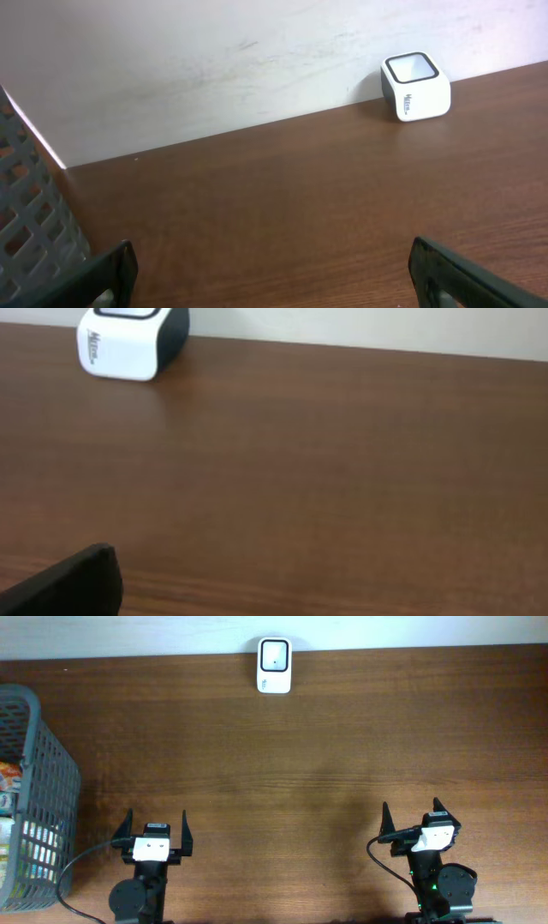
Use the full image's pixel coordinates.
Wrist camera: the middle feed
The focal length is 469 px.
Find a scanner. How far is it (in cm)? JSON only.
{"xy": [135, 324], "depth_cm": 49.3}
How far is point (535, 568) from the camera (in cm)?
31.7
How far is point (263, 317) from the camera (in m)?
0.62
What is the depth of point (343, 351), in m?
0.61
